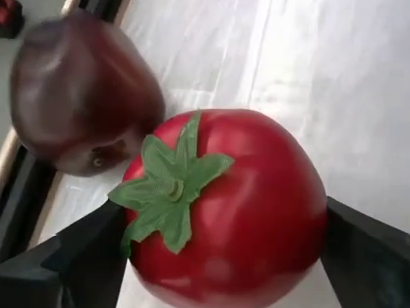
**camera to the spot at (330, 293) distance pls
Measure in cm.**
The camera is 13.1 cm from the spot at (330, 293).

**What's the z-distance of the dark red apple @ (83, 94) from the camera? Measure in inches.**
4.6 in from the camera.

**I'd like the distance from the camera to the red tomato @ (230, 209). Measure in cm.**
Around 8.0 cm.

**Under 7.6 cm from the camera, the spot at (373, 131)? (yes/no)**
No

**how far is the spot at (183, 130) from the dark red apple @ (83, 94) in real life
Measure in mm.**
Around 49 mm.

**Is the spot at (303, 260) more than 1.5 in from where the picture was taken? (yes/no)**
Yes

